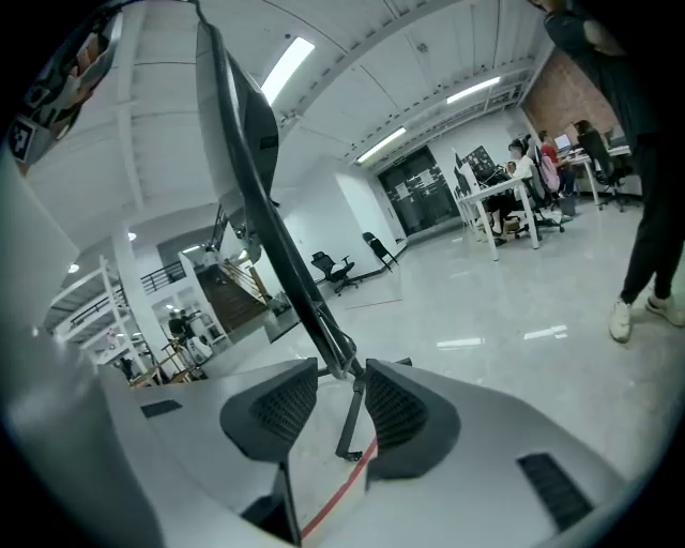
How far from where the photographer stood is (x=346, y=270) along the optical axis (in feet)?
10.433

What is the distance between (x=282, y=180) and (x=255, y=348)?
3308mm

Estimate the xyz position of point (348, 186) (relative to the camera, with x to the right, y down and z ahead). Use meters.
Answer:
(0.121, -2.027, 3.230)

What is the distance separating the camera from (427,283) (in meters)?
1.797

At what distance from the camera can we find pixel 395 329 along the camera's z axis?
50.31 inches

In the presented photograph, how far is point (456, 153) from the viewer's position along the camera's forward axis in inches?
54.83

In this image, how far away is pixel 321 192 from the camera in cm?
327.8

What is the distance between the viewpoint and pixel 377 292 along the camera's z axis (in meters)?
2.345

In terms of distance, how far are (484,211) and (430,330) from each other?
1.348 metres

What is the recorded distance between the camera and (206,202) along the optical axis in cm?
204.3

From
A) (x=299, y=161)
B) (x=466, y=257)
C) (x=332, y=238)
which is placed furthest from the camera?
(x=332, y=238)

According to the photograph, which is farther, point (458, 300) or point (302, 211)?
point (302, 211)

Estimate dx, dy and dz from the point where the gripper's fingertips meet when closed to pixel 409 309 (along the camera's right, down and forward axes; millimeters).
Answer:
(637, 233, 1344)

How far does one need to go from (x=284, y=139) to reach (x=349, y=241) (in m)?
2.214

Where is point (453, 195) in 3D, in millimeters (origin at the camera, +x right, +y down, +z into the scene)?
(3220, -2464, 3854)

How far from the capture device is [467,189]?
1477 millimetres

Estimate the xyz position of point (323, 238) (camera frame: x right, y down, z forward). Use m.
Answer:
(-0.453, -0.987, 3.745)

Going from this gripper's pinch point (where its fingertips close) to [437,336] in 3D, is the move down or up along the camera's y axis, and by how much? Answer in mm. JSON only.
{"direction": "down", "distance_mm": 324}

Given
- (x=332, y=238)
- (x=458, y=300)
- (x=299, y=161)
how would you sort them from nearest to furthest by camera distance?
(x=458, y=300) → (x=299, y=161) → (x=332, y=238)

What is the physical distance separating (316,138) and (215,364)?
395.9cm

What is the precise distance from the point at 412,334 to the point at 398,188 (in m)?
5.053

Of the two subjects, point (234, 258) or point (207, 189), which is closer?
point (207, 189)

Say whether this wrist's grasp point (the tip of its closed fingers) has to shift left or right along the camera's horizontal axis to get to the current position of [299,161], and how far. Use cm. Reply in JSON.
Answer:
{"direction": "left", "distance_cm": 85.8}

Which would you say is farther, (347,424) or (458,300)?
(458,300)

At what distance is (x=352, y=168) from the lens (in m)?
3.633

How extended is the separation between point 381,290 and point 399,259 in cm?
177.0

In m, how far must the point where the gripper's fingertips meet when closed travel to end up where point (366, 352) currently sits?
1.178
